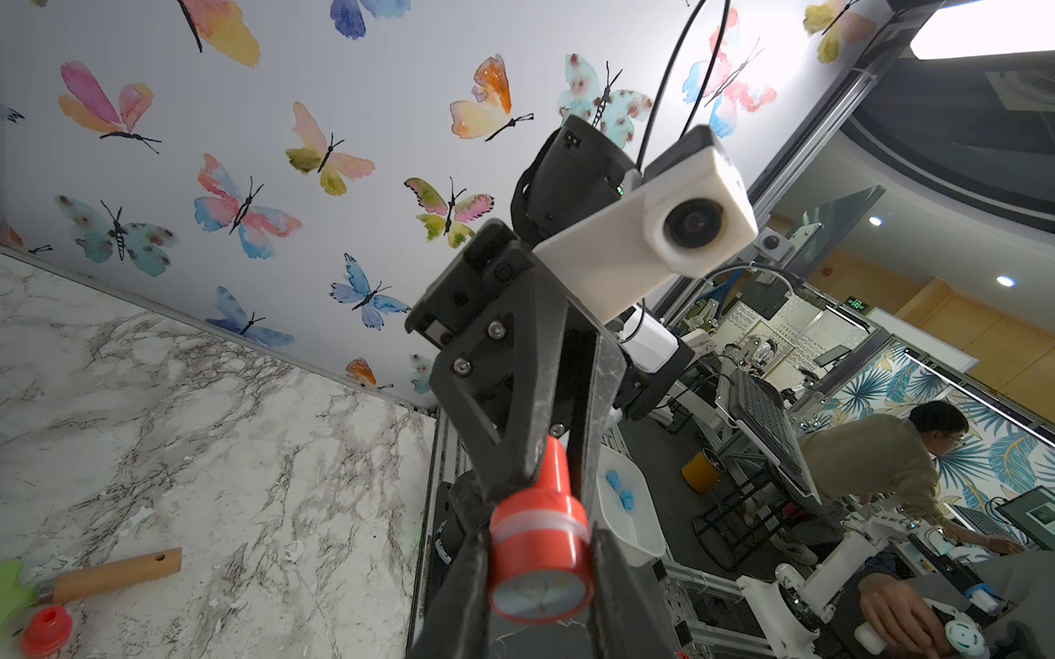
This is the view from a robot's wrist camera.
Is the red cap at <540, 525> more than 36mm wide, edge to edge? No
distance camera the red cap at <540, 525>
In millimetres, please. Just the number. 85
